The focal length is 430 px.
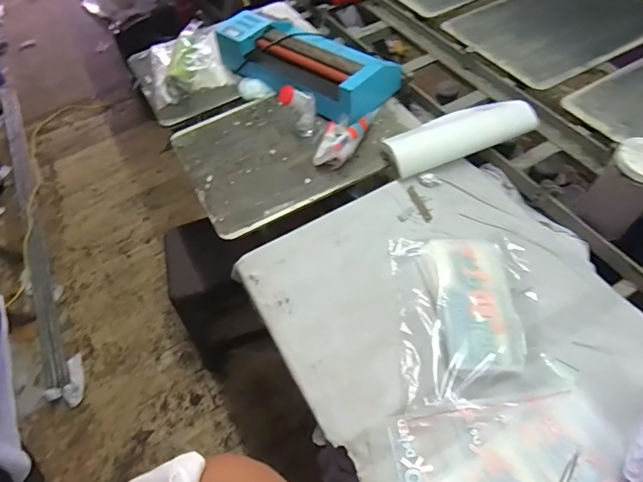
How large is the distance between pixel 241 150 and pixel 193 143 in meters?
0.133

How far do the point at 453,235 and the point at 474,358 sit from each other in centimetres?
26.4

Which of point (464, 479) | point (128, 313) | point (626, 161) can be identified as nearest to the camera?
point (464, 479)

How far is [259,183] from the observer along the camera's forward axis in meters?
0.990

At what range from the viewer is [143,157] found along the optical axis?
2.208m

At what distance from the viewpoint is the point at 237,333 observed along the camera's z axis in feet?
5.013

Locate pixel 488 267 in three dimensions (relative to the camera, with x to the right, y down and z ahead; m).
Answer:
(0.298, 0.047, 0.767)

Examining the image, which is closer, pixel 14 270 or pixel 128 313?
pixel 128 313

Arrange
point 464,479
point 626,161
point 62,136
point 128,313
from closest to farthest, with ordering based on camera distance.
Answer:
point 464,479, point 626,161, point 128,313, point 62,136

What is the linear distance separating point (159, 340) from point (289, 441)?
2.095ft

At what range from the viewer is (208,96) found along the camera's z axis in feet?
3.951

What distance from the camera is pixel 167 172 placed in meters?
2.138

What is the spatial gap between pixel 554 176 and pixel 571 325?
3.264ft

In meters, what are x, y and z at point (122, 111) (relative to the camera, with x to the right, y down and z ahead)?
(-1.119, -0.730, 2.401)

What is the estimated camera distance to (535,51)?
1.169m

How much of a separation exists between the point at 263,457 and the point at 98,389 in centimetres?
66.8

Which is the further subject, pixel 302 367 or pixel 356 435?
pixel 302 367

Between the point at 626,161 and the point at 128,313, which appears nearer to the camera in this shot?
the point at 626,161

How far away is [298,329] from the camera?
2.529 feet

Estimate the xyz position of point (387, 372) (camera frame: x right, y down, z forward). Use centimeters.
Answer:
(10.7, 21.4, 69.7)

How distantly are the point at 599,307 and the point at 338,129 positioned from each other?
0.638 m

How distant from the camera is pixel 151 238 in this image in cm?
192.7

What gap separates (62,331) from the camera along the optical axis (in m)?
1.705
